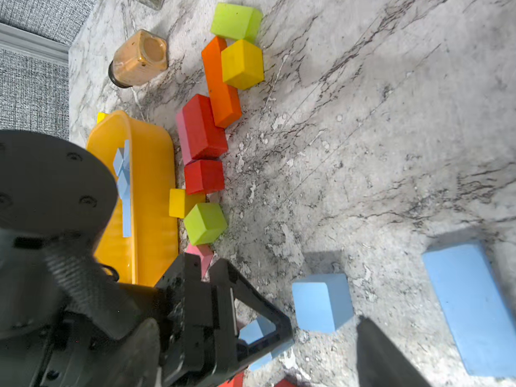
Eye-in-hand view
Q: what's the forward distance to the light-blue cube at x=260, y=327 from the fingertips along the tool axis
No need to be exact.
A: Approximately 0.09 m
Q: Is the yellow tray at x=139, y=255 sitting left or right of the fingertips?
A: Left
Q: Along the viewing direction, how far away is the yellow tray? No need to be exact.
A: Approximately 0.31 m
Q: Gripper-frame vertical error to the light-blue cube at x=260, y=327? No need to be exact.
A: Down 0.12 m
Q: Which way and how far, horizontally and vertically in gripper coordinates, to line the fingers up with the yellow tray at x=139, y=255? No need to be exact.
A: Left 0.13 m, then down 0.12 m
